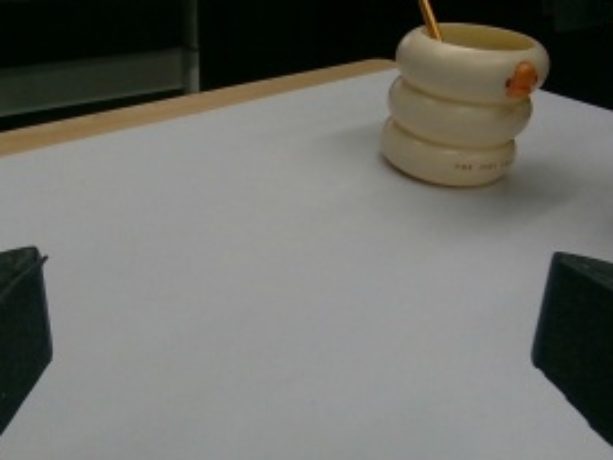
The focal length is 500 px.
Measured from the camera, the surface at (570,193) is 40.7 centimetres away.
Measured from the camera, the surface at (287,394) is 21.2 centimetres away.
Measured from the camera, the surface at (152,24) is 164.6 centimetres away.
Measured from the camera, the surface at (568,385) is 8.6 centimetres away.
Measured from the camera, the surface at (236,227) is 31.5 centimetres away.
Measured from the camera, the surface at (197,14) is 169.0 centimetres away.
